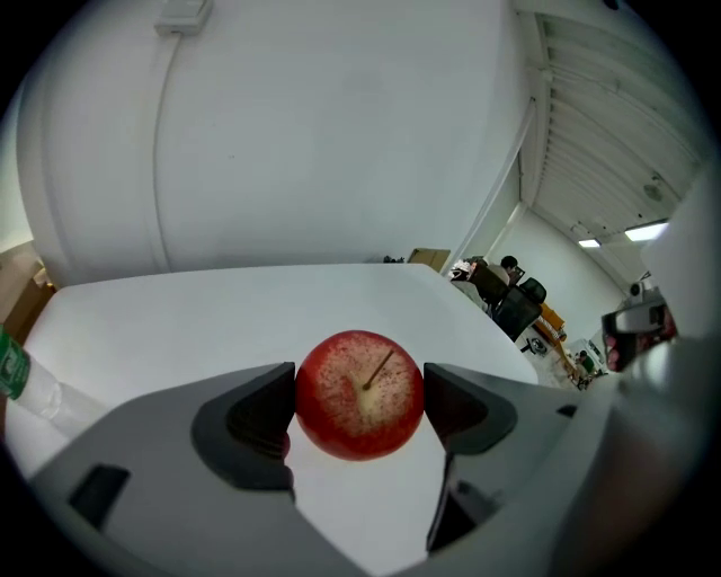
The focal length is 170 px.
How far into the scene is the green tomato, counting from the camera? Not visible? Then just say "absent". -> absent
What's the z-distance of the apple from the camera? Not visible? Then just say "absent". -> Somewhere near 91 mm.
